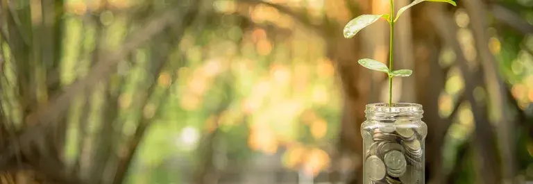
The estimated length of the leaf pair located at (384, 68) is 0.054 m.
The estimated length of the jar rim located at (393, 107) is 0.055 m.
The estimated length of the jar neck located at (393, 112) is 0.059 m.
